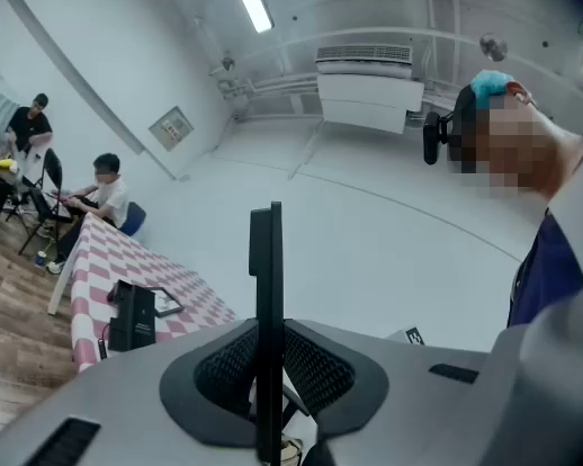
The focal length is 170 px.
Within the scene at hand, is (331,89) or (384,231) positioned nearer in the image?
(384,231)

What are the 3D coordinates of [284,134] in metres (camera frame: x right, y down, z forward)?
(-0.075, -1.346, 2.137)

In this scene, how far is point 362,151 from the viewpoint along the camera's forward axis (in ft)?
5.42

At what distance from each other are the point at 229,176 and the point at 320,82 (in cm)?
146.0

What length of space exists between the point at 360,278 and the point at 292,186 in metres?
1.02

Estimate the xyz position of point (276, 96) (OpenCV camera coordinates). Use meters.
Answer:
(-0.163, -1.918, 2.005)

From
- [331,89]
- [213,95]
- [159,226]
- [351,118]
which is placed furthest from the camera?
[213,95]

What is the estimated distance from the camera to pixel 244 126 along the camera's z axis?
8.410 feet

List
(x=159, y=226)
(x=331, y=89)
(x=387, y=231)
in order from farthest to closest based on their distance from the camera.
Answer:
(x=159, y=226)
(x=331, y=89)
(x=387, y=231)

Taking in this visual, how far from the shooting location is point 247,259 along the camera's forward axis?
1.32 m

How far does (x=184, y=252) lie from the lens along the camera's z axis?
1.52 metres

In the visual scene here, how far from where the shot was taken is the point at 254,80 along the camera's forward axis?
6.210ft

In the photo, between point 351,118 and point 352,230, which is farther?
point 351,118

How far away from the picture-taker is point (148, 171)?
1.88m

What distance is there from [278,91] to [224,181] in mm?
1461

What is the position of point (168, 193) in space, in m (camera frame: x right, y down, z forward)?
(-1.893, -0.635, 2.195)

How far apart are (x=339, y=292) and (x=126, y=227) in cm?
224.6

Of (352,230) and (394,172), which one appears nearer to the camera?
(352,230)

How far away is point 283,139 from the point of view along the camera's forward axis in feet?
6.85

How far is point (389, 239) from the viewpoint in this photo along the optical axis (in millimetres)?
1142

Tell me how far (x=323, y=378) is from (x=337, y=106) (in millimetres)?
2054

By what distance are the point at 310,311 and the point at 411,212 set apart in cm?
105.3

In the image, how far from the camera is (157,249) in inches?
64.96
